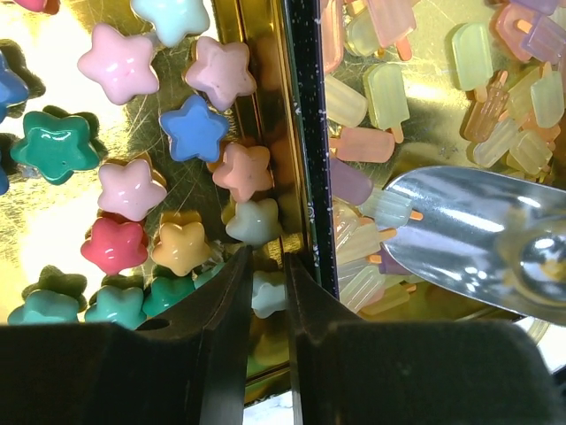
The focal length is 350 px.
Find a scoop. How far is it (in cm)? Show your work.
Location: (488, 239)
Endpoints: (465, 295), (496, 173)
Span in the image = sqrt((496 - 465)**2 + (295 - 173)**2) = 126 px
Actual span ~ 5.8 cm
Distance from the camera = focal length * actual span / span in the image = 350 * 5.8 / 126 = 16.1 cm
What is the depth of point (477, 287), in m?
0.161
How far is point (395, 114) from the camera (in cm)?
14.7
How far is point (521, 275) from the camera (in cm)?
15.9
